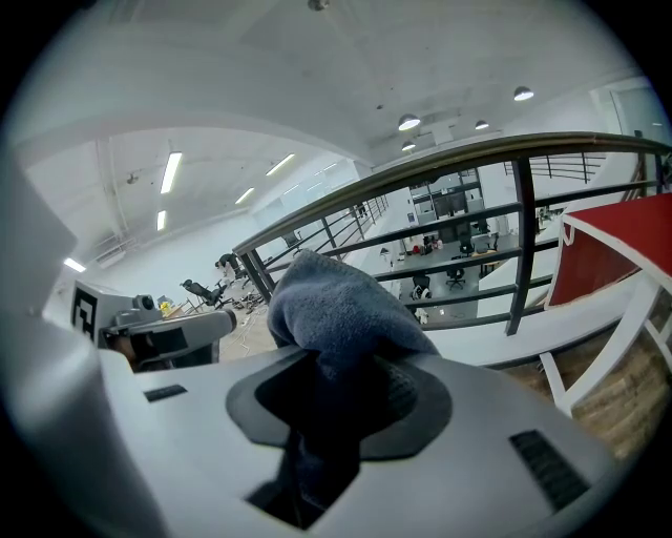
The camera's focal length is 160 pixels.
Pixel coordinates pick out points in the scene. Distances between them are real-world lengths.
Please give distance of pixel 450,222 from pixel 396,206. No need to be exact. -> Pixel 450,222 and pixel 396,206 are 8.3 m apart.
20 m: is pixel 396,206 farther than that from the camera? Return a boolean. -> False
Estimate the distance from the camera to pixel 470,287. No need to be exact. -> The range from the camera to pixel 470,287 is 4.5 m.
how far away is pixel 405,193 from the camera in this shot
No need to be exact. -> From the lens, pixel 405,193 is about 7.4 m away.
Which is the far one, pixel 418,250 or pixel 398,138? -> Measured from the camera, the farther of pixel 418,250 and pixel 398,138 is pixel 418,250.
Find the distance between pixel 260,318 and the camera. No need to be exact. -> In this image, the depth of pixel 260,318 is roughly 2.3 m.
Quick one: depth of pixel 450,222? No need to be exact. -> Pixel 450,222 lies at roughly 0.5 m from the camera.
